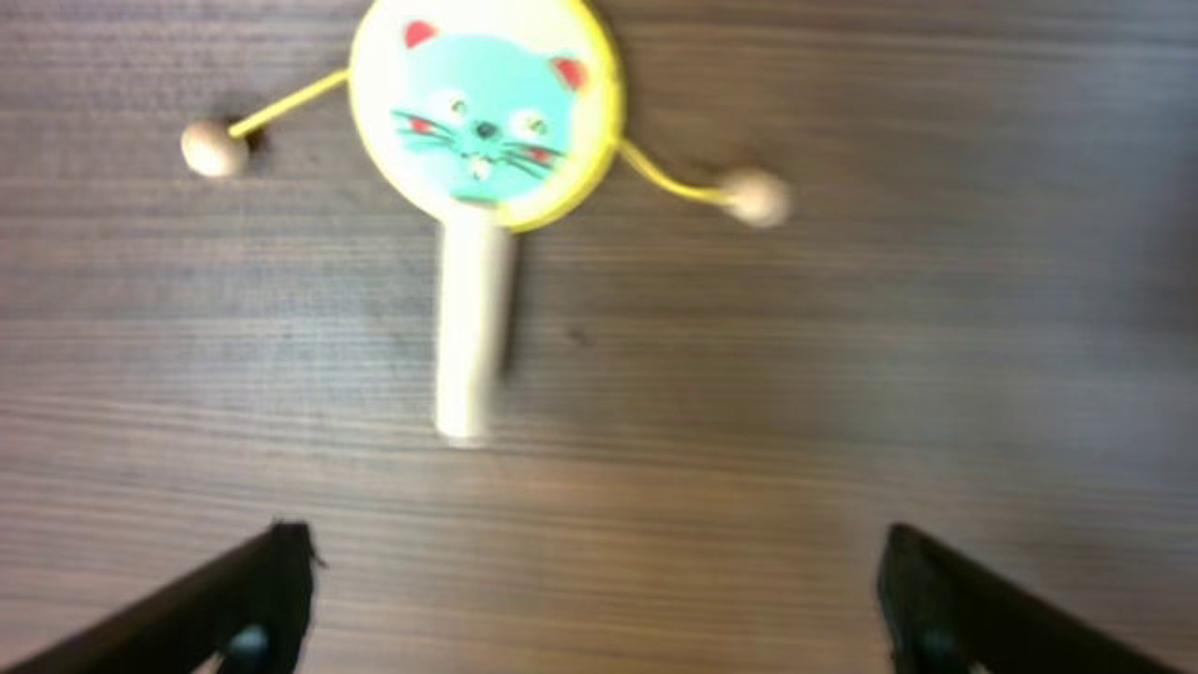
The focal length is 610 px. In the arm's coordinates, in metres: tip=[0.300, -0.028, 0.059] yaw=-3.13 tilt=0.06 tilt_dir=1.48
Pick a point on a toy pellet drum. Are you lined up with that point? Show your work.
Toy pellet drum: pixel (483, 81)
Spot straight below the gripper: (599, 340)
Gap right in the picture ≈ -0.022 m
Gap up in the picture ≈ 0.062 m
Picture right, in the arm's axes = (cos(yaw), sin(yaw)) = (cos(-3.13), sin(-3.13)) = (-1.000, -0.012)
Picture up, in the arm's axes = (-sin(yaw), cos(yaw)) = (0.012, -1.000)
Move = gap right × picture right + gap up × picture up = -0.022 × (-1.000, -0.012) + 0.062 × (0.012, -1.000) = (0.023, -0.062) m
Target = tip + move = (0.300, -0.028) + (0.023, -0.062) = (0.323, -0.090) m
Distance to move = √(0.023² + (-0.062)²) = 0.066 m
Lined up (within 0.02 m)? 0.066 ≥ 0.02, so no
